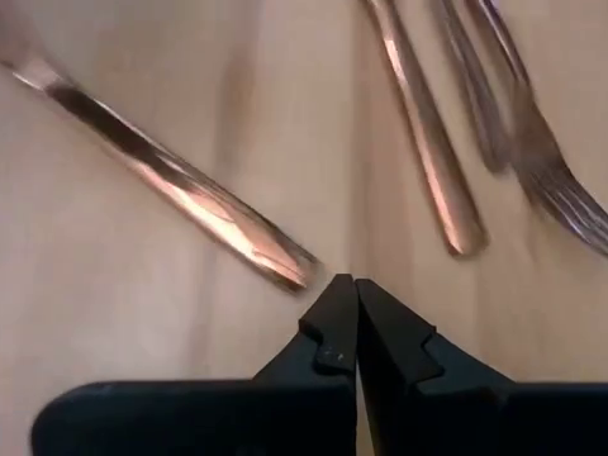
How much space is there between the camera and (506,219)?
0.144 m

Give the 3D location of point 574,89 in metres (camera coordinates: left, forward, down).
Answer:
(-0.114, 0.167, -0.058)

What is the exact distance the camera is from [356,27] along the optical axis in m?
0.163

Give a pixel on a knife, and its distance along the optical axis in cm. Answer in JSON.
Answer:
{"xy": [165, 177], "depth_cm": 13.4}

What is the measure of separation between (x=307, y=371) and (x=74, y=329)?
0.087 metres

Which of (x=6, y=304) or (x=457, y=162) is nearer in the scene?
(x=6, y=304)

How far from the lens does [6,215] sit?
12.5 centimetres

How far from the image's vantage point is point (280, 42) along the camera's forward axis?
0.510ft

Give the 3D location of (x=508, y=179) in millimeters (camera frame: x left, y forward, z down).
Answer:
(-76, 149, -18)

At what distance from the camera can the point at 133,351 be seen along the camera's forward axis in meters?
0.118

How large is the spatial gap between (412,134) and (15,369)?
14.3 centimetres

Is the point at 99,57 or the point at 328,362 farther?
the point at 99,57

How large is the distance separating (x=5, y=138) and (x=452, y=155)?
0.149 metres

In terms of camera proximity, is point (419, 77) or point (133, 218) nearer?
point (133, 218)

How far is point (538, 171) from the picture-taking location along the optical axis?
151 mm

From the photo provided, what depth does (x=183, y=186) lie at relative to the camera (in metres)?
0.134

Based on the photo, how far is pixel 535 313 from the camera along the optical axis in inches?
5.37

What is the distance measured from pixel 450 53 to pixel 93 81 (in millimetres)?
134
